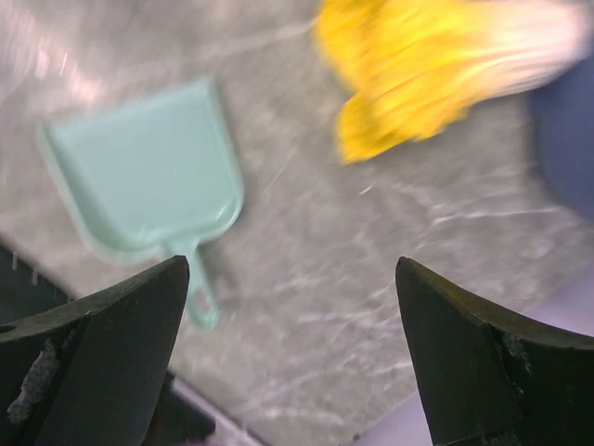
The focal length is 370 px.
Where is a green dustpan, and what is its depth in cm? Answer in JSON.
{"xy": [145, 171], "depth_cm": 32.0}
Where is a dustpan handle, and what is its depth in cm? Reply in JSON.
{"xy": [202, 318], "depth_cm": 37.5}
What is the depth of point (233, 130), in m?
0.32
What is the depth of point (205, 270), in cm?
36.0
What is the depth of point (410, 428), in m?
0.46
